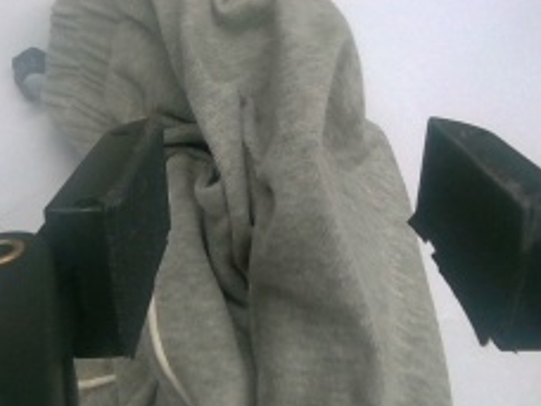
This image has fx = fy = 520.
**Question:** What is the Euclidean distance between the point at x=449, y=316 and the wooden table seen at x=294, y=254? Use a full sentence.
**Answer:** I can't tell, because I don't see any wooden table.

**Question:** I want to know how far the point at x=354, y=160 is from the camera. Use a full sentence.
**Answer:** The point at x=354, y=160 lies at roughly 18 cm from the camera.

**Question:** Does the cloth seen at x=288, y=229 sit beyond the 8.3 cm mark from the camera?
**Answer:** yes

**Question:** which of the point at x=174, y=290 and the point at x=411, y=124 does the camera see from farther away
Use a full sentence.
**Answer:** Seen from the camera, of the point at x=174, y=290 and the point at x=411, y=124 the further one is the point at x=411, y=124.

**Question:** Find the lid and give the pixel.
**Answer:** No lid in view, so I can't say.

